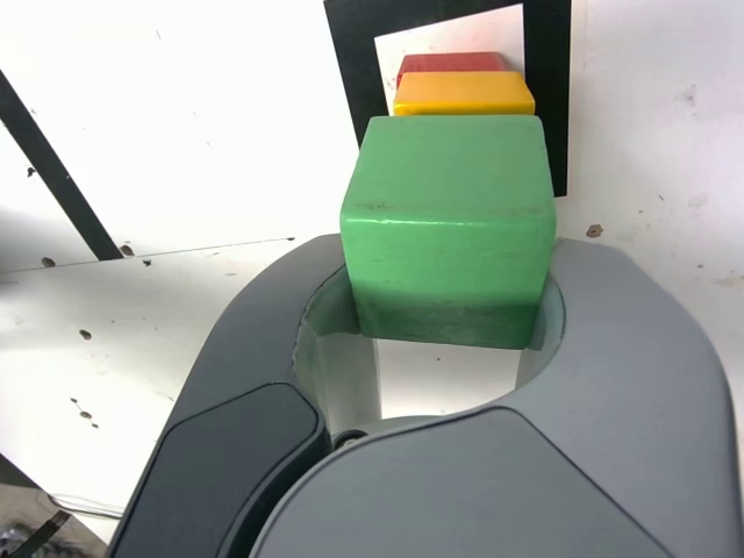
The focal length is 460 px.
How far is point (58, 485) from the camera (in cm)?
51.8
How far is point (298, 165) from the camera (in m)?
0.235
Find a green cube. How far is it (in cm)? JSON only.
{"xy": [448, 221], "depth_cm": 8.5}
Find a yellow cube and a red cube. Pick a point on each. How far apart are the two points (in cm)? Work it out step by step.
Yellow cube: at (462, 93), depth ≈ 13.7 cm
Red cube: at (452, 63), depth ≈ 17.7 cm
Gap across the image ≈ 2.9 cm
Depth gap = 17.7 − 13.7 = 4.0 cm
Straight-line distance = √(gap across the image² + depth gap²) = √(2.9² + 4.0²) = 4.9 cm
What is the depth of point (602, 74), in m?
0.191
